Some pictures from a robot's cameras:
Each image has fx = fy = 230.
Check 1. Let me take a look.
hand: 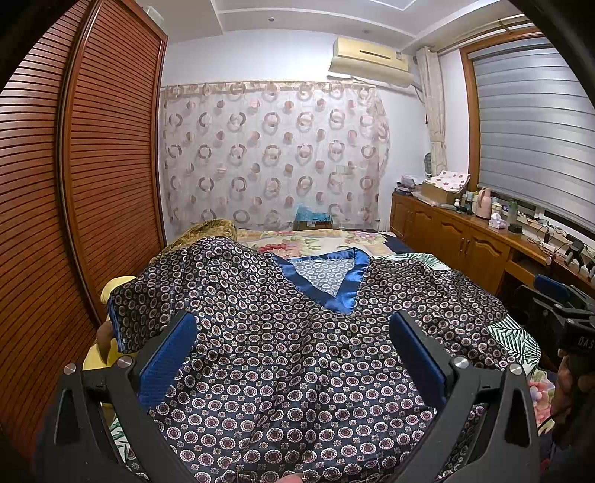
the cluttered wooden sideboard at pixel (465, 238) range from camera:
1.26 m.
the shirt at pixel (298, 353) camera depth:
0.28 m.
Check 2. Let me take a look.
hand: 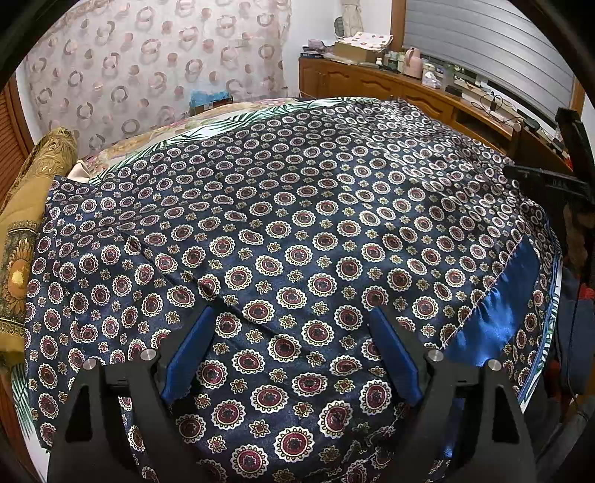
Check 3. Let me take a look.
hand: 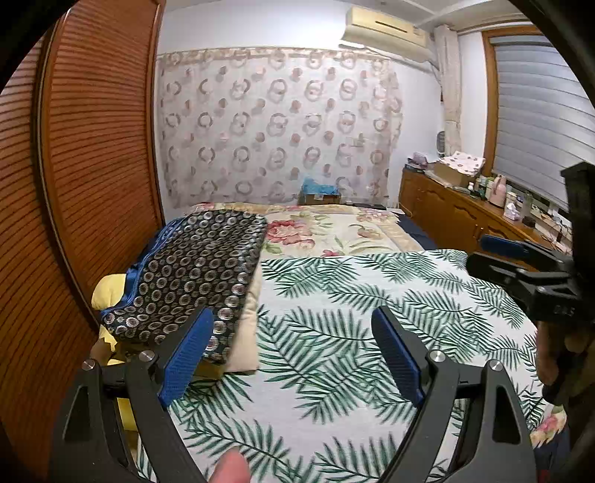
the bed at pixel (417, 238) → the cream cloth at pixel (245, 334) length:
1.23 m.
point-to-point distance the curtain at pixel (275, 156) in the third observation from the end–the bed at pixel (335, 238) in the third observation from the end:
1.05 m.
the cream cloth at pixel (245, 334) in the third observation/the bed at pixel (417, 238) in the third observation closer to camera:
The cream cloth.
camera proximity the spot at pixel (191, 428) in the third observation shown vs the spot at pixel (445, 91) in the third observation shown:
The spot at pixel (191, 428) in the third observation shown.
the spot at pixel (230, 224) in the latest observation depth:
0.38 m.
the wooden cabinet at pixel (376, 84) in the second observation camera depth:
1.15 m.
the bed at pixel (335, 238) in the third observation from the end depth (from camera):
1.51 m.
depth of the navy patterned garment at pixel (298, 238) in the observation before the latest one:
0.14 m.
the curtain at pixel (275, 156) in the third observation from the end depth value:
2.03 m.
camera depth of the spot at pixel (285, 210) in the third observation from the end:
2.22 m.
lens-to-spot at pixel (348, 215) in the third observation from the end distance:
2.27 m.
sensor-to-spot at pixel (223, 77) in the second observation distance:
1.45 m.
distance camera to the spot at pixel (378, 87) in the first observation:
1.80 m.
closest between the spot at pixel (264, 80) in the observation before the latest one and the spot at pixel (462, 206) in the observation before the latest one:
The spot at pixel (462, 206) in the observation before the latest one.
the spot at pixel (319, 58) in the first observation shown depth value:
1.67 m.
